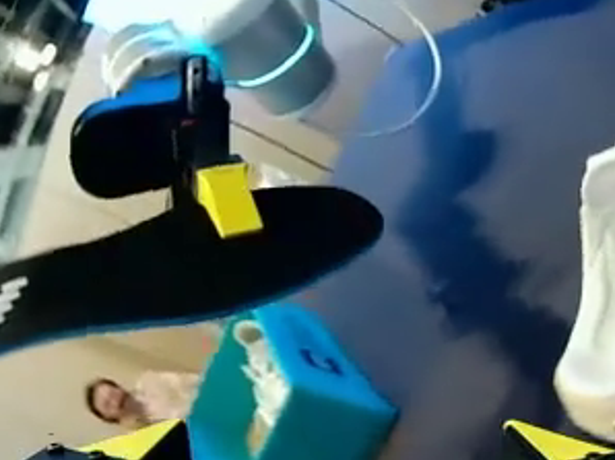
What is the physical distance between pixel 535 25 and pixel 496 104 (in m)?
0.15

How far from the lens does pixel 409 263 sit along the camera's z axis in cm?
58.9

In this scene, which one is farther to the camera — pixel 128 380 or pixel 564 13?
pixel 128 380

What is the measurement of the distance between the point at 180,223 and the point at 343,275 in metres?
0.57

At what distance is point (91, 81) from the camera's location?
6.811ft

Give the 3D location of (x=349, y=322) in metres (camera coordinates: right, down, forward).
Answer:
(0.065, 0.145, 0.668)

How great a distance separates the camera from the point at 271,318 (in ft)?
2.09

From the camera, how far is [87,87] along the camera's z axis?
6.850ft

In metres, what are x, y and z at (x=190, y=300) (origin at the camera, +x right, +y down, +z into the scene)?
(-0.048, 0.028, 0.174)

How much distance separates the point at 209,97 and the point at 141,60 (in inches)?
4.45

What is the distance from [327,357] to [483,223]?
10.54 inches

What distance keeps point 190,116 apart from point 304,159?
84.16 inches

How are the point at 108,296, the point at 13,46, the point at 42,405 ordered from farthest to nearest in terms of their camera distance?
the point at 13,46
the point at 42,405
the point at 108,296

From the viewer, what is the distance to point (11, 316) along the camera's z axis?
16.6cm

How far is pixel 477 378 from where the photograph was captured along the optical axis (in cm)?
38.7

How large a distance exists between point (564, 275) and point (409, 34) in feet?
7.07

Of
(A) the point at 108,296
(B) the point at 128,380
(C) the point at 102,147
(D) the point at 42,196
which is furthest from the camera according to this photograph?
(B) the point at 128,380

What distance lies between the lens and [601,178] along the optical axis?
192 mm

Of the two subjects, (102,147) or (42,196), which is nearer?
(102,147)

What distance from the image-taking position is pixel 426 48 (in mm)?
881

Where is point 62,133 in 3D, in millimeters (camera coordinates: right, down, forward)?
(-1391, -568, 2162)

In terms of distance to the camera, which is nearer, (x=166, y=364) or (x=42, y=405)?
(x=42, y=405)

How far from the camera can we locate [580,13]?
0.45 m
